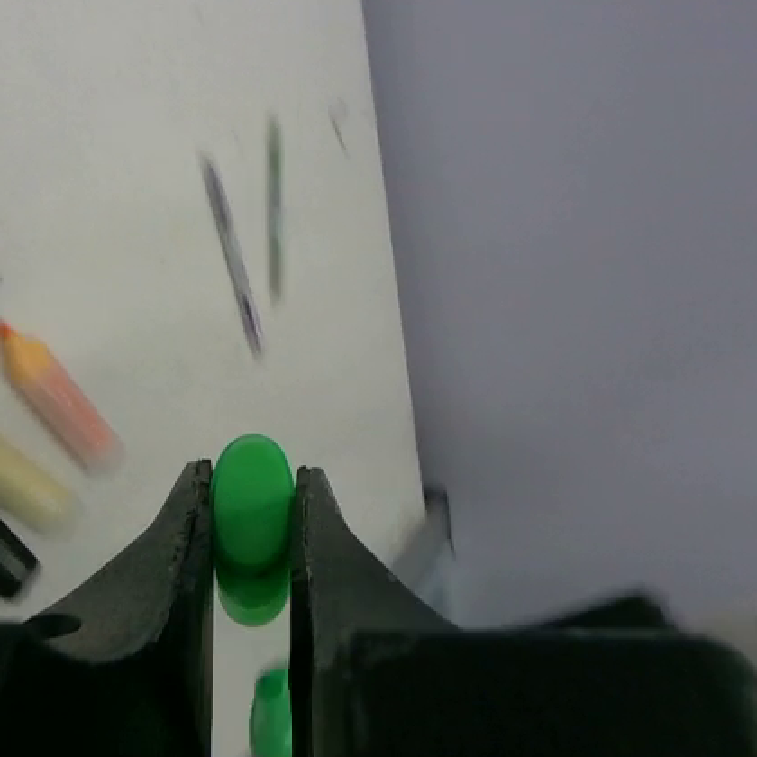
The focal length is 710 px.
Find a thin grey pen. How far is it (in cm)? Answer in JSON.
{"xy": [217, 197], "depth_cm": 48.3}
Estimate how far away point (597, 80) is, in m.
0.66
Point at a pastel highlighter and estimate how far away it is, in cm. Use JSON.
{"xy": [33, 368], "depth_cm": 33.6}
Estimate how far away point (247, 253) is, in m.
0.51
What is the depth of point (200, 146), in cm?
46.7
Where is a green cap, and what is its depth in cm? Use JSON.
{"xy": [269, 729], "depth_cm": 17.3}
